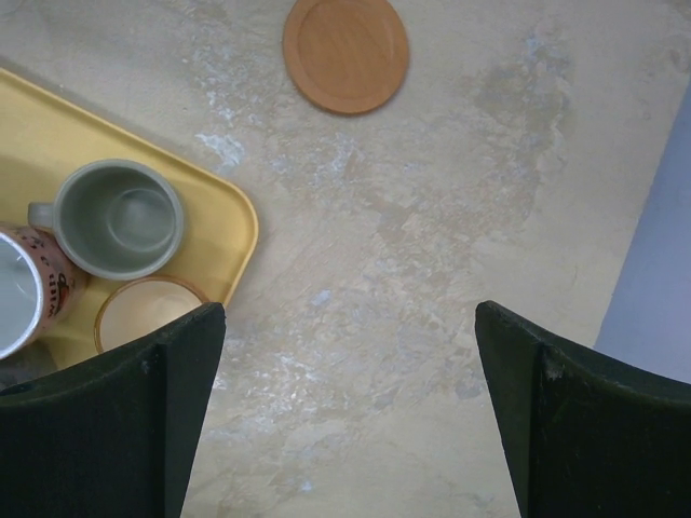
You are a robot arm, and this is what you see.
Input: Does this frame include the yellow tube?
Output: Nope
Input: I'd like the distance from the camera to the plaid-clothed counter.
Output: Plaid-clothed counter not visible
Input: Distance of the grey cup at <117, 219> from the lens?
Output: 271 mm
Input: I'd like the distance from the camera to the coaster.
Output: 298 mm
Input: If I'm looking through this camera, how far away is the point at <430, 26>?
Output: 313 mm
